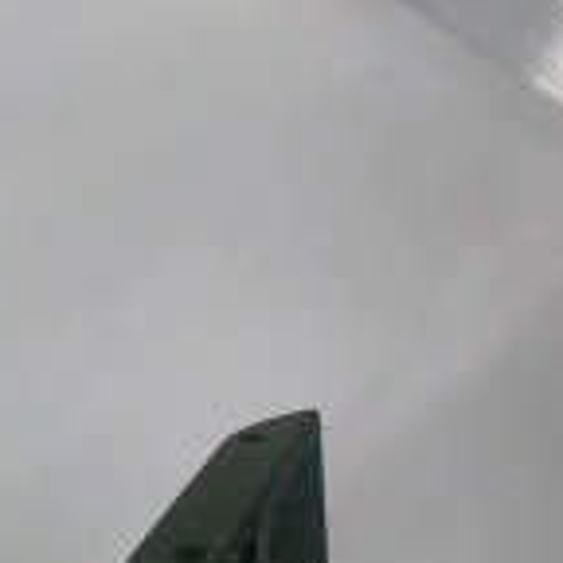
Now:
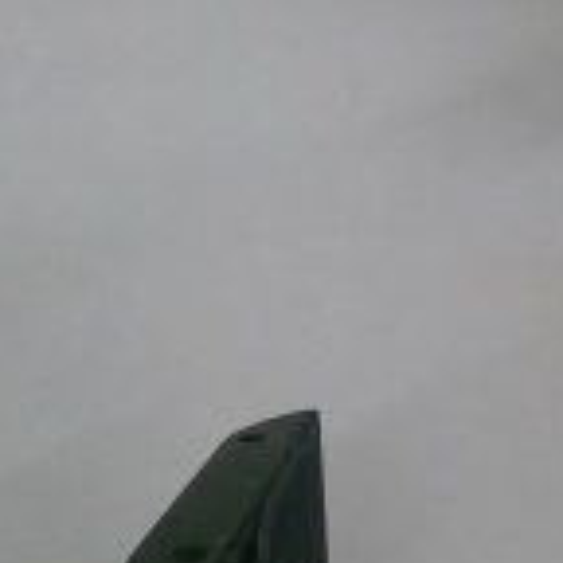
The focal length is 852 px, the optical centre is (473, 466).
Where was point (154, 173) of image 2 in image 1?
[14, 386]
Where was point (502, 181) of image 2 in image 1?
[394, 328]
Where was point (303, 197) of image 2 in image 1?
[176, 385]
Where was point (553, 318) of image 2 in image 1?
[449, 480]
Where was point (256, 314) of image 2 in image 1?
[124, 533]
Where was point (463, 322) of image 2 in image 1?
[351, 502]
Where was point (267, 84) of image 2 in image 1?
[138, 258]
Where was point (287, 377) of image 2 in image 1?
out of view
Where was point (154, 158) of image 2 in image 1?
[14, 367]
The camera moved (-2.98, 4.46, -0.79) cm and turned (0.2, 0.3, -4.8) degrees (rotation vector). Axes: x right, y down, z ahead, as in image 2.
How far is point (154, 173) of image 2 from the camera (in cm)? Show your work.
Same point in image 1: (14, 386)
Lens distortion: small
With the camera's turn undone = (14, 386) rotated by (-0.2, -0.3, 4.8) degrees = (17, 350)
Disparity in y = 350 - 173 = 177 px
Pixels from centre = 350 - 466 = -116 px
Depth = (focal length × move down - pixels from centre × move ahead) / disparity = (852 × 4.46 - (-116) × (-0.79)) / 177 = (3799.92 - 91.64) / 177 = 3708.28 / 177 = 21.0 cm
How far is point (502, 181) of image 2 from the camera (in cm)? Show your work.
Same point in image 1: (394, 328)
Lens distortion: small
With the camera's turn undone = (394, 328) rotated by (-0.2, -0.3, 4.8) degrees = (401, 325)
Disparity in y = 325 - 181 = 144 px
Pixels from centre = 325 - 466 = -141 px
Depth = (focal length × move down - pixels from centre × move ahead) / disparity = (852 × 4.46 - (-141) × (-0.79)) / 144 = (3799.92 - 111.39) / 144 = 3688.53 / 144 = 25.6 cm
